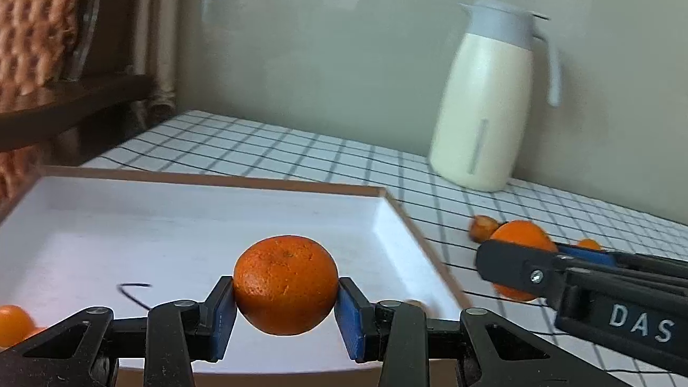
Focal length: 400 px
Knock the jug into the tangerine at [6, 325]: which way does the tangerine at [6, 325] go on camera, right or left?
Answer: left
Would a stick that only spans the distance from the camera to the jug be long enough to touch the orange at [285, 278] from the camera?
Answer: yes
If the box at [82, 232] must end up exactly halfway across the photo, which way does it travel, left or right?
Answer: right
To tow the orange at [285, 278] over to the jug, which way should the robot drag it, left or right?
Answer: right
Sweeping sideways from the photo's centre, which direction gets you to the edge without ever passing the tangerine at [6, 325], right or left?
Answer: right
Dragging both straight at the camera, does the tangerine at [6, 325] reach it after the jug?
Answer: no
